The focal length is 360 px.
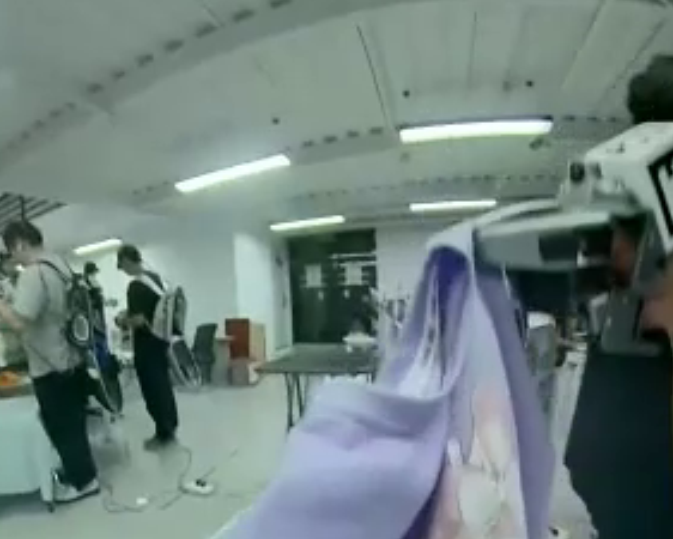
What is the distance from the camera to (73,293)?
5.476 ft

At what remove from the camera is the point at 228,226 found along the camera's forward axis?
5436 mm

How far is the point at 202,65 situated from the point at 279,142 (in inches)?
69.15

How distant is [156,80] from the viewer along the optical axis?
2252 millimetres

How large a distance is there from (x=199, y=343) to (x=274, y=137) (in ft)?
9.334

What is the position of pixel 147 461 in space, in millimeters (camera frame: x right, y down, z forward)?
(-1371, 1413, 2185)

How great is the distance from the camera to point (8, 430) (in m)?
1.248

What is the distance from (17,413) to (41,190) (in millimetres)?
2891

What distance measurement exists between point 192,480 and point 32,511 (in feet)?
3.617

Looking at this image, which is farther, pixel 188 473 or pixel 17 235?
pixel 188 473

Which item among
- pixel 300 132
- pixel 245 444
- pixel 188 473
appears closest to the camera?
pixel 188 473

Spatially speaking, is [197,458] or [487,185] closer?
[197,458]

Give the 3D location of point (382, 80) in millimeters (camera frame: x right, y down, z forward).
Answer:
(416, -1498, 3036)

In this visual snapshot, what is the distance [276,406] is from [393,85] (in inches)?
132.27

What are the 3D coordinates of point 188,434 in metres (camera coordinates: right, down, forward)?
(-1.289, 1.469, 2.834)

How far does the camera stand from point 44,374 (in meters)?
1.490

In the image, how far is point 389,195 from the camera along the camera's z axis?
582.5cm

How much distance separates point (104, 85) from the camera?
2329 millimetres

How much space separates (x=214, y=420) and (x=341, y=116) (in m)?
3.212

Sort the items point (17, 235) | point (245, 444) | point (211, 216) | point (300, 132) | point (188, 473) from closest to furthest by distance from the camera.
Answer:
1. point (17, 235)
2. point (188, 473)
3. point (245, 444)
4. point (300, 132)
5. point (211, 216)

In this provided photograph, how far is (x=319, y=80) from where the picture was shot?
2944mm

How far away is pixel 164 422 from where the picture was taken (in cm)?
260.3

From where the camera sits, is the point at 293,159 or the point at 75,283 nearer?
the point at 75,283
